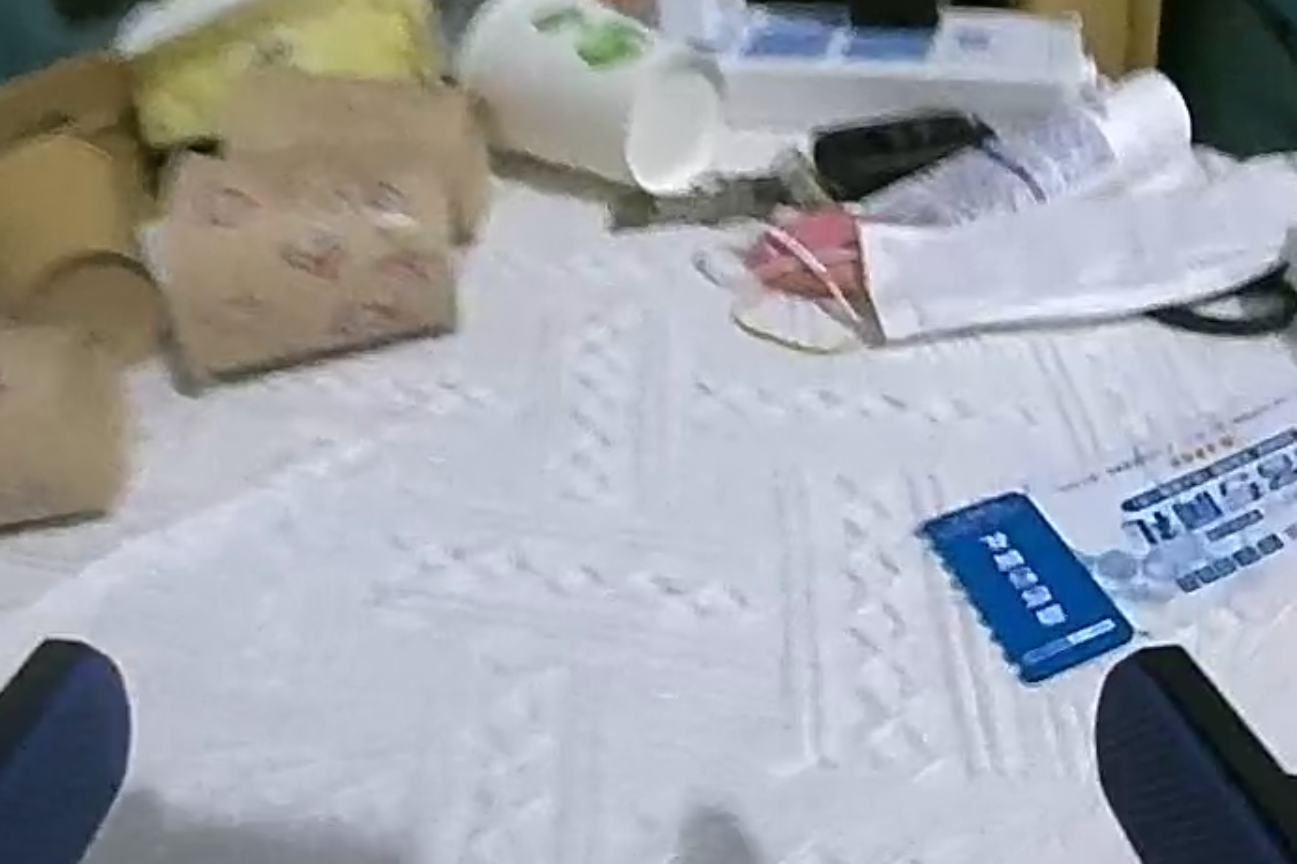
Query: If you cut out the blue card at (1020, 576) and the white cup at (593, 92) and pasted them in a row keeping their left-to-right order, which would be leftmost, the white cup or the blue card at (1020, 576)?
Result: the white cup
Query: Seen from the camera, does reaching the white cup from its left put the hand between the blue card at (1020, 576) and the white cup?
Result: no
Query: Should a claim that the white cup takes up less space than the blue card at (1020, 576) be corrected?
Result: yes
